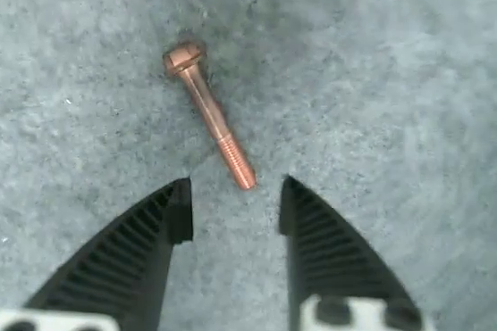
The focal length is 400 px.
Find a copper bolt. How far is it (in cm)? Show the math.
Pixel: (182, 60)
Endpoints: (179, 44), (232, 175)
Size in the image = sqrt((232 - 179)^2 + (175 - 44)^2) = 141 px
True size ≈ 6.6 cm
Distance from the camera = focal length * true size / size in the image = 400 * 6.6 / 141 = 18.7 cm
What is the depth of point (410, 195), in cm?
21.4
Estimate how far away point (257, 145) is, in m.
0.199
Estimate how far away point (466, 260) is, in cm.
22.4
